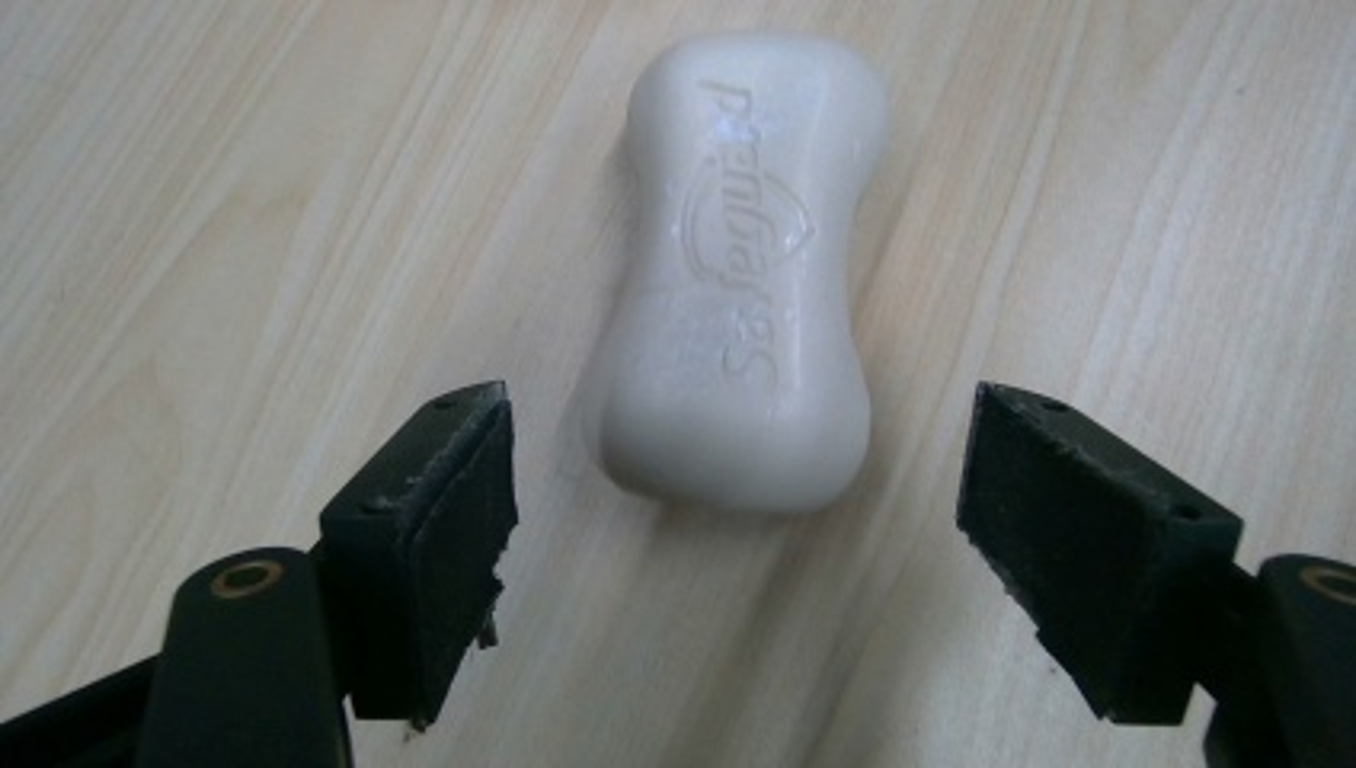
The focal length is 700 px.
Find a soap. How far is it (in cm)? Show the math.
Location: (743, 267)
Edge pixels: (631, 266), (845, 277)
Size in pixels = √((845 - 631)² + (277 - 266)²) = 214 px
True size ≈ 3.8 cm
Distance = focal length × true size / size in pixels = 700 × 3.8 / 214 = 12.4 cm
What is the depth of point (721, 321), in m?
0.12
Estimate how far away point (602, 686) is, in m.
0.14
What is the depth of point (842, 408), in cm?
11.6
